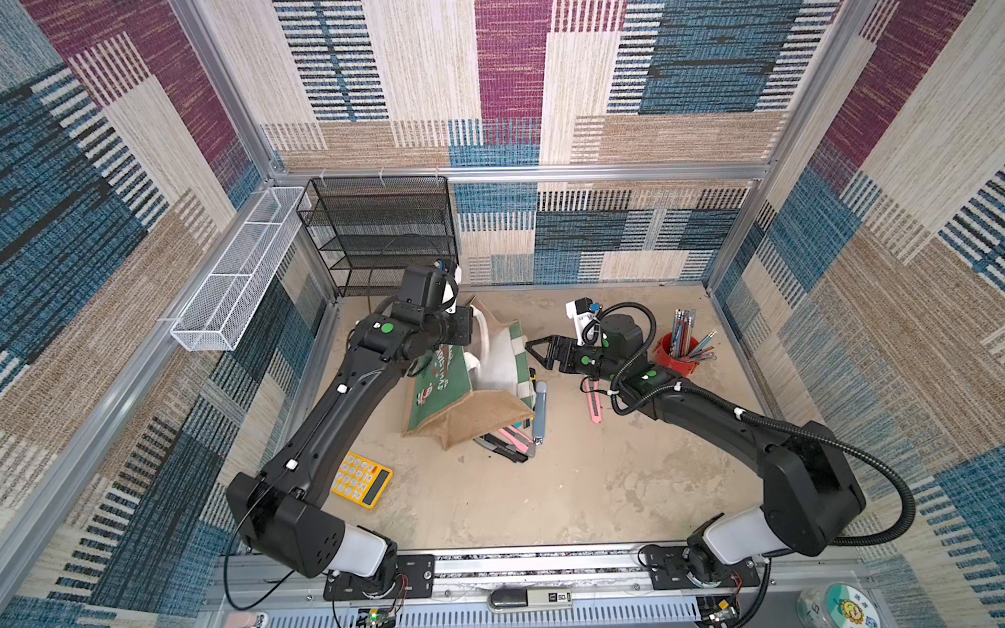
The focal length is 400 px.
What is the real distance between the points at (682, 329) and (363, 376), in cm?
75.9
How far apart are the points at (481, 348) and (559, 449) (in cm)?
29.4
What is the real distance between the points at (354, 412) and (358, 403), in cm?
1.2
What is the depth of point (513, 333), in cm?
92.7
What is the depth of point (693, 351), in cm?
95.3
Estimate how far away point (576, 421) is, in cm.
94.7
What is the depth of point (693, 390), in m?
0.590
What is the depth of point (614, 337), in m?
0.654
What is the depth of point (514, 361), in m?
0.898
